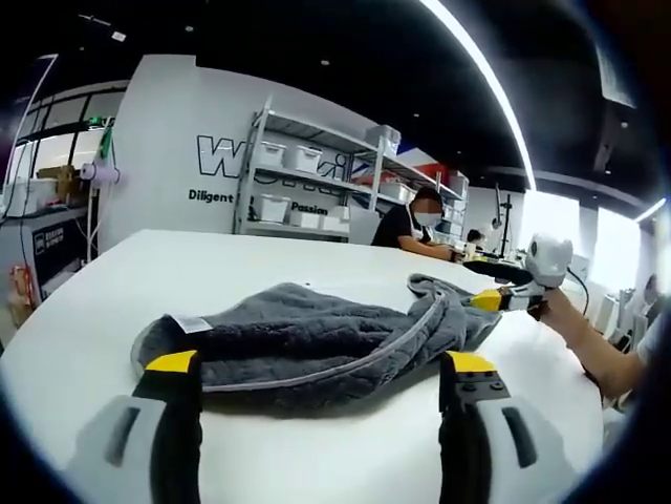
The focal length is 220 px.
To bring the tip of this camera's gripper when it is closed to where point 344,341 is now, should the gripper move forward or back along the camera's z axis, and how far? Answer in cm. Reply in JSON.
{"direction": "forward", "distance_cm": 6.3}

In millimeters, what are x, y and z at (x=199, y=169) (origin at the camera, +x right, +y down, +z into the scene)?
(-1422, -945, 2048)

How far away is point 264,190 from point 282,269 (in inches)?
89.58

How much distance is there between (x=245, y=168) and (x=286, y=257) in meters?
2.051

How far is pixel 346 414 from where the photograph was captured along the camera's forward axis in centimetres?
13.8

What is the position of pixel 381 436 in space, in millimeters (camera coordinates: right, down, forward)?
(39, 131, 116)

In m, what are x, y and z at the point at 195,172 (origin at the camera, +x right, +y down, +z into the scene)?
(-1.465, -0.907, 2.031)

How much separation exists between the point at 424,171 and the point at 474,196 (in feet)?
7.825

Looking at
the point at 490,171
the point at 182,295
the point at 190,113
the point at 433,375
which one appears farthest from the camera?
the point at 490,171

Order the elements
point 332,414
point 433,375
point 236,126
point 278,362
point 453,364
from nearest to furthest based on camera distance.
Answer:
point 453,364, point 332,414, point 278,362, point 433,375, point 236,126

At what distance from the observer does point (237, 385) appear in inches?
5.31

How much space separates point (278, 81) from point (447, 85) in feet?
7.189

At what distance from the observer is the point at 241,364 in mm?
157

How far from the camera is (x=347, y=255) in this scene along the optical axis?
2.751 feet

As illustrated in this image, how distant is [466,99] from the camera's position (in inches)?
78.39

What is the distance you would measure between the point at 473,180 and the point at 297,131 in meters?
5.144

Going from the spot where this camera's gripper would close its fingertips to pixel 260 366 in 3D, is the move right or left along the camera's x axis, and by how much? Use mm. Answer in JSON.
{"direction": "left", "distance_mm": 52}

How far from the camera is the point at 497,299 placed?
0.224 m

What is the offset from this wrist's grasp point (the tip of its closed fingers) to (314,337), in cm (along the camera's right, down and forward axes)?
(-0.9, 2.2, 5.9)

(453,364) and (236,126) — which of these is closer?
(453,364)

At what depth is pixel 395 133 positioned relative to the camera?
8.711ft

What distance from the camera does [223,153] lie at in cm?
215.5

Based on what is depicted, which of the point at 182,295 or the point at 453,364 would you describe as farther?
the point at 182,295

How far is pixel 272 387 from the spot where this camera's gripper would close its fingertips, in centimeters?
6.4

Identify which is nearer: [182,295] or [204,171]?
[182,295]

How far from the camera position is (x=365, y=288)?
47.2cm

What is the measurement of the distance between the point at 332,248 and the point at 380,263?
24.5 centimetres
